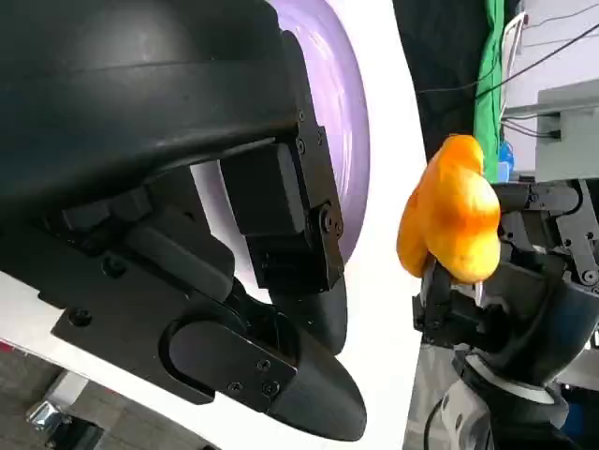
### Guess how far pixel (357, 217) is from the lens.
Its depth is about 30.9 cm.

